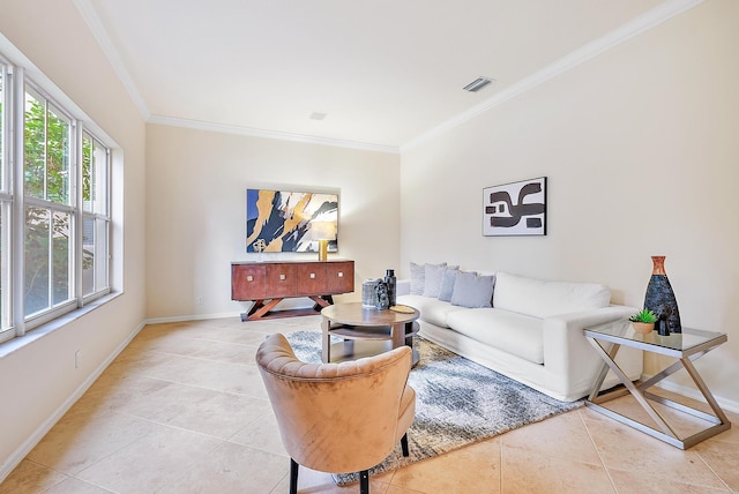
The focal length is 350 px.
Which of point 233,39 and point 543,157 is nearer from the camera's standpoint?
point 233,39

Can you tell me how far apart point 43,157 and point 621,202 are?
424cm

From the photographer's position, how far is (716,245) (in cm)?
233

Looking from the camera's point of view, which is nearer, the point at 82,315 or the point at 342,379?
the point at 342,379

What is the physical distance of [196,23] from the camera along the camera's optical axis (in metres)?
2.70

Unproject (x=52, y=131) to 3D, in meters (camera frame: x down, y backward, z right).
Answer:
(-0.79, -2.37, -2.16)

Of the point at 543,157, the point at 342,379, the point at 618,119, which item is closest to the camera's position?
the point at 342,379

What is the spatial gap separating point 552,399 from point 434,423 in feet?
3.13

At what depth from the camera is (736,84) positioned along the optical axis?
223cm

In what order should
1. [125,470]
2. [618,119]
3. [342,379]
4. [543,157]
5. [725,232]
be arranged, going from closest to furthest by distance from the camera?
[342,379]
[125,470]
[725,232]
[618,119]
[543,157]

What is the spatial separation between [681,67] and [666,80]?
4.1 inches

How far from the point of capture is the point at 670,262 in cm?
256

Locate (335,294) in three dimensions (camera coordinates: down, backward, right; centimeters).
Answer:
(75, -543, -53)

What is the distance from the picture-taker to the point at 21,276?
190cm

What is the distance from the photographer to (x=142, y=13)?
2.57m

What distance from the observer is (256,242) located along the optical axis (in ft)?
16.9

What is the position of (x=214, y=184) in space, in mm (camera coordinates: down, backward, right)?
(-905, -4984, -2234)

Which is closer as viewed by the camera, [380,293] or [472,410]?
[472,410]

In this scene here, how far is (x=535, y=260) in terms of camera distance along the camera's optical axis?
363cm

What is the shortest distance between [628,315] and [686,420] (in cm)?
71

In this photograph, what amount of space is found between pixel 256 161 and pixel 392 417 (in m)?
4.65

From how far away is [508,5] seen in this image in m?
2.49

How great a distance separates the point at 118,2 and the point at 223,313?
376 centimetres
